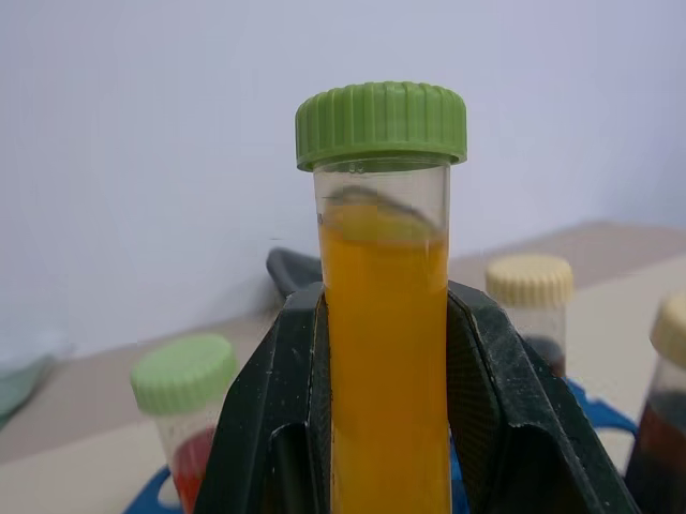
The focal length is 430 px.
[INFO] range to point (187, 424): 5.8 inches.
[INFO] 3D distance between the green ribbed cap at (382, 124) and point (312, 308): 1.4 inches.
